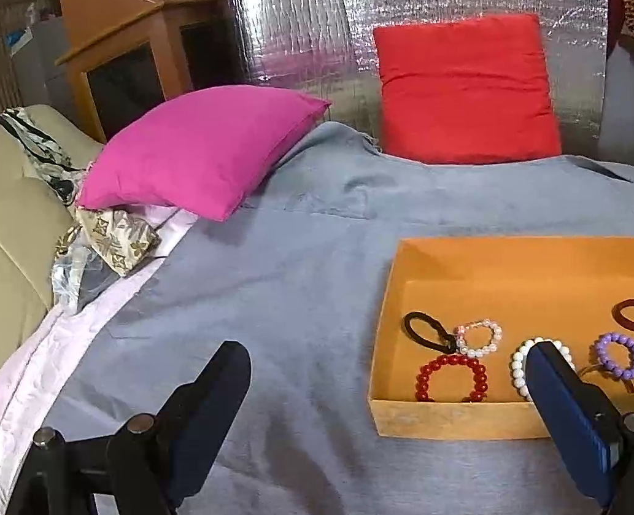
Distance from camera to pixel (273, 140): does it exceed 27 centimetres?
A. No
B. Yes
B
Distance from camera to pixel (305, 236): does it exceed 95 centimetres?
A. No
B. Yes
A
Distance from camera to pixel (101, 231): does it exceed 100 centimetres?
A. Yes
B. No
B
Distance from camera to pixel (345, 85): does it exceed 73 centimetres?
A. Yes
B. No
A
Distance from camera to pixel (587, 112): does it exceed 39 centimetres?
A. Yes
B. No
A
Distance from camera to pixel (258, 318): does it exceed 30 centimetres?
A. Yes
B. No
A
